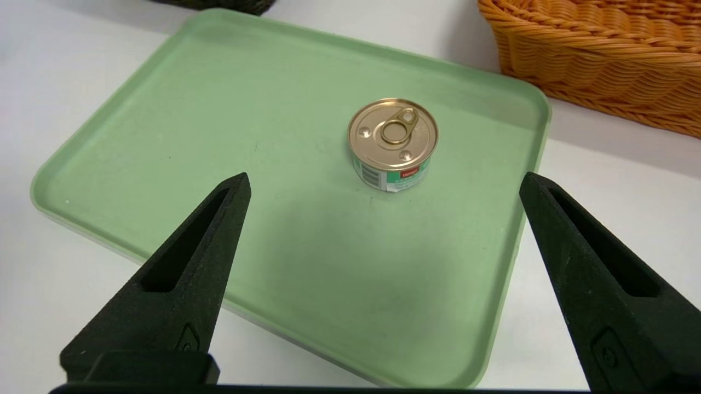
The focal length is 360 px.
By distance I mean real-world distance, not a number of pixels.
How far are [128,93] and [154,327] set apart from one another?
367mm

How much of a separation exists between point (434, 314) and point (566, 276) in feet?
0.51

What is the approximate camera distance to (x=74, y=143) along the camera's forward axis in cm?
32.4

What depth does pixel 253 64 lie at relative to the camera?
36.2 cm

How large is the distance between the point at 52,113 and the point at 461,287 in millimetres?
416

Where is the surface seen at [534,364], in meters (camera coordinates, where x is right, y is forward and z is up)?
(0.112, 0.218, -0.103)

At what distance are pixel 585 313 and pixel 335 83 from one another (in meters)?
0.30

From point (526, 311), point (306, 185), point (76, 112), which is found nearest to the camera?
point (526, 311)

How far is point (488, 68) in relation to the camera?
0.34m

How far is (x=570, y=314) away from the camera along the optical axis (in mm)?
89

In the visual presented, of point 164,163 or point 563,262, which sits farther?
point 164,163

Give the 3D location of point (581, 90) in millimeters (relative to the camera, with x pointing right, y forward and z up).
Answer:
(190, 292, 90)

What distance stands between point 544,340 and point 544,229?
16.0 centimetres

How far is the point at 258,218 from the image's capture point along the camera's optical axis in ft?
0.92

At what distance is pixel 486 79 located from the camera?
325mm

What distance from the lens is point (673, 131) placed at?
0.968ft

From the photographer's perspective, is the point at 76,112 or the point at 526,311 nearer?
the point at 526,311

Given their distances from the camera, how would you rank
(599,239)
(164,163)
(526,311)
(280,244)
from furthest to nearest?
(164,163) → (280,244) → (526,311) → (599,239)

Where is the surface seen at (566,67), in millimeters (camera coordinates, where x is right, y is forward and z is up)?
(161, 265, 100)

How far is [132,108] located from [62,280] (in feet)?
0.56

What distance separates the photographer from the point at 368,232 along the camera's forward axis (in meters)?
0.27

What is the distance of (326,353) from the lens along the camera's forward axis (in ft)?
0.74
